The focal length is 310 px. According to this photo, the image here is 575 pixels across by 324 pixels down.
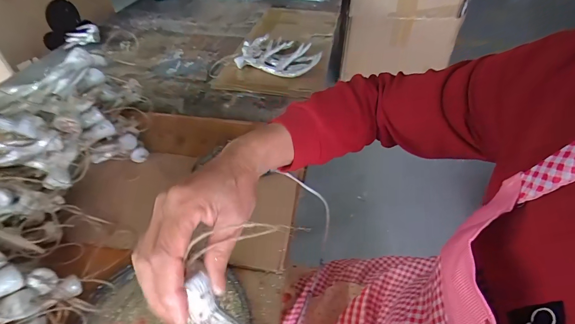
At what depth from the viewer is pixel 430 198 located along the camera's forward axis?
1295mm

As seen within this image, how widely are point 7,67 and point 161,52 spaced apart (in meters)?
0.624

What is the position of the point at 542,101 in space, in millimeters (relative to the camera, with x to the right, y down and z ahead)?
(180, -43, 216)

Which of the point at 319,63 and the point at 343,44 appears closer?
the point at 319,63

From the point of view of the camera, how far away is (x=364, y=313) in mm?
455

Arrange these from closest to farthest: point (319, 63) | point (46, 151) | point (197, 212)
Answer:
point (197, 212), point (46, 151), point (319, 63)

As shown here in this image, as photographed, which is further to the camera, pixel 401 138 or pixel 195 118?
pixel 195 118

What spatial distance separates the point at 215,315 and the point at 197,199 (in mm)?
82

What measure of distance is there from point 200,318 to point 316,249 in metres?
1.072

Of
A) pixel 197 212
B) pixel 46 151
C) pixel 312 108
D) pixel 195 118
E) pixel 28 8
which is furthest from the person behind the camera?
pixel 28 8

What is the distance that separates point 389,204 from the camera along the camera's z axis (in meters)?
1.302

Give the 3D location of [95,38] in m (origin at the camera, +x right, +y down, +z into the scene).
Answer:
(-0.642, -0.413, 1.026)

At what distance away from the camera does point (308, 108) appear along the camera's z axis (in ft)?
1.061

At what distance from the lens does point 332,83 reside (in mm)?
1939

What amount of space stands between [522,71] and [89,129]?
58.8 cm

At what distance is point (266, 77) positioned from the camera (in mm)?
878

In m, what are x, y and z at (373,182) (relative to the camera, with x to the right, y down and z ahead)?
(0.350, 0.084, 1.255)

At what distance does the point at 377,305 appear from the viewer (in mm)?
465

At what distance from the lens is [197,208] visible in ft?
0.724

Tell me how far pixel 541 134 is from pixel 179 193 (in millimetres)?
264

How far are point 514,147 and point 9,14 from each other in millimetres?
1518

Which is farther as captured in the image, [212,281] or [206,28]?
[206,28]

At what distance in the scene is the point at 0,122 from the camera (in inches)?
16.08
